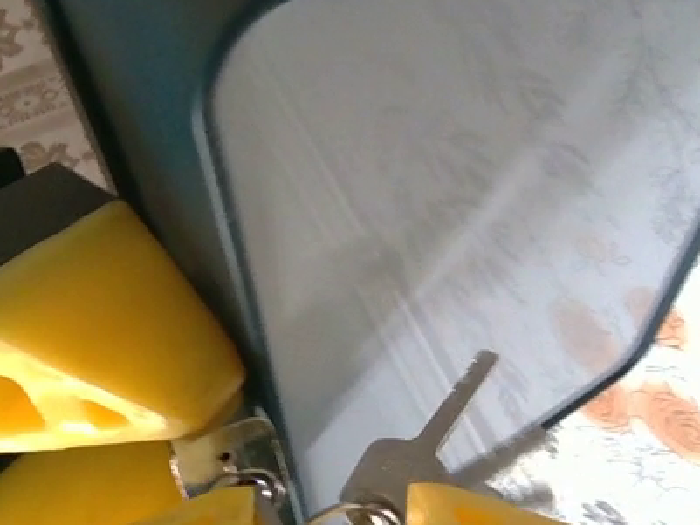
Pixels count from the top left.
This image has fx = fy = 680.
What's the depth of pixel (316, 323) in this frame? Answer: 3.8 inches.
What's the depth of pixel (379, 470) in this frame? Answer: 4.2 inches.
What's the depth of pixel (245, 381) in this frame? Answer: 4.0 inches.
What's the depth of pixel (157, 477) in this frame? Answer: 4.8 inches.
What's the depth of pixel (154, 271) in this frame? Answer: 4.1 inches.
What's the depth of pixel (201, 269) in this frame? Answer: 3.8 inches.
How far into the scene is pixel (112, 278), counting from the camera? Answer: 4.0 inches.
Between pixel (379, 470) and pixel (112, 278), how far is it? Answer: 2.0 inches.
